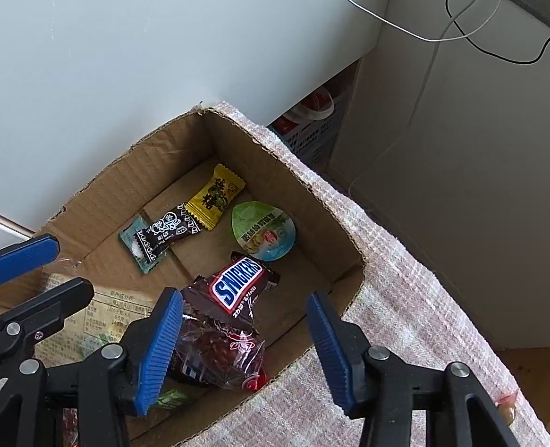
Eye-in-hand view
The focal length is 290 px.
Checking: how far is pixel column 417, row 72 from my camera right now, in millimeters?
That's 439 millimetres.
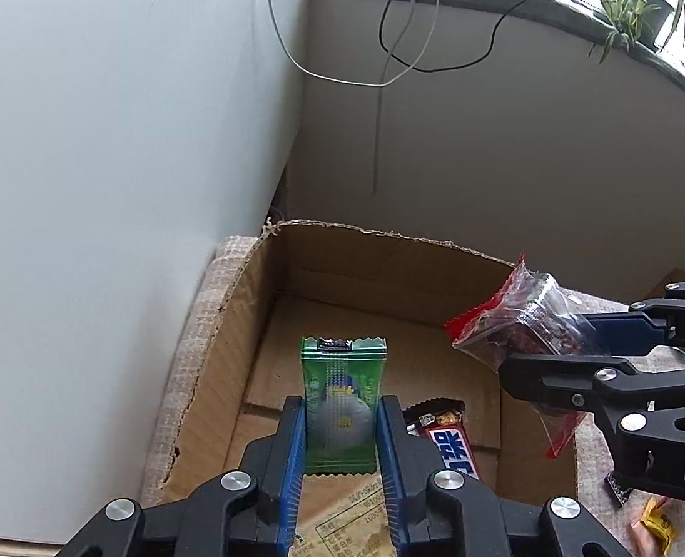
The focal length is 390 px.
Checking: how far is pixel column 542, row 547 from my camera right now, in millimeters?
That's 56 millimetres.
